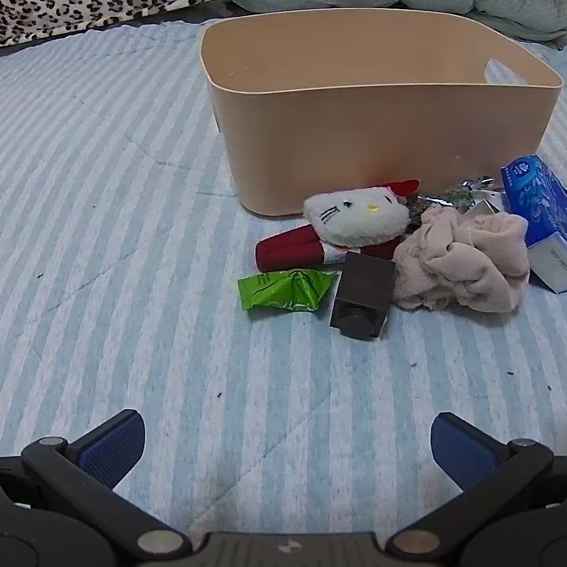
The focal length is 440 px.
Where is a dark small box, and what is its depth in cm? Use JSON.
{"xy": [362, 302], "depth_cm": 25.2}
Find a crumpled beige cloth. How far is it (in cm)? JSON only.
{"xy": [460, 259], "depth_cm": 23.8}
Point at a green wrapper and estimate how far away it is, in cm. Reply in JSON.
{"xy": [283, 290], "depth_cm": 26.9}
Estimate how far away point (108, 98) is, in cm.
45.4
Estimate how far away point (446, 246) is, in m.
0.245
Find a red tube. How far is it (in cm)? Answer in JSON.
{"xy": [289, 247], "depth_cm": 29.4}
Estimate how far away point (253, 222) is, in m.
0.333
